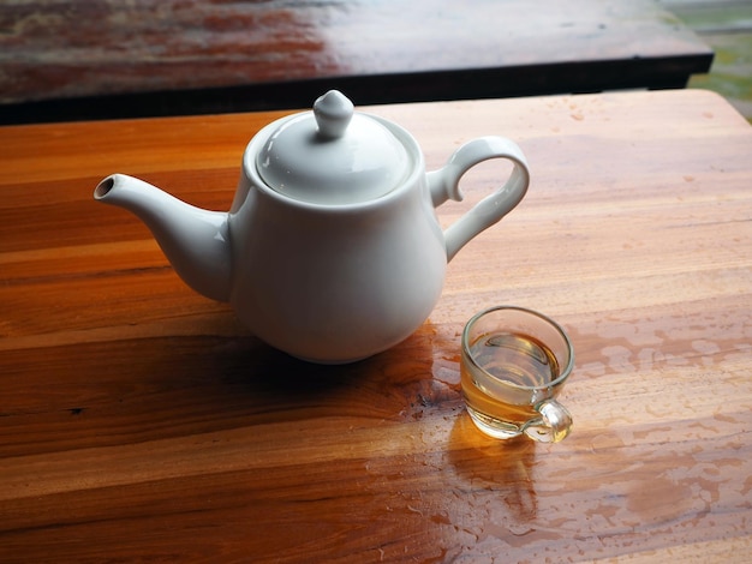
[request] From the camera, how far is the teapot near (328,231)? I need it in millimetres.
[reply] Approximately 522 mm.
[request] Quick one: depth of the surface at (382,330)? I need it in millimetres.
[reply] Roughly 558 mm.
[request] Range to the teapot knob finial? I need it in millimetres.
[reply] The depth is 527 mm.
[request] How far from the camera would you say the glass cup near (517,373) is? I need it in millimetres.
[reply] That's 591 mm.
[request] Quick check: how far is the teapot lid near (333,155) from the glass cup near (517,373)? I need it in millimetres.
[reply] They're about 162 mm apart.
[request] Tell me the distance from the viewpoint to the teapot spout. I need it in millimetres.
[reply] I'd estimate 550 mm.
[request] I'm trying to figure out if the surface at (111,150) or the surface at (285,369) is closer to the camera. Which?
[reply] That would be the surface at (285,369).
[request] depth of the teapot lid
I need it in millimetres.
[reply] 533 mm.
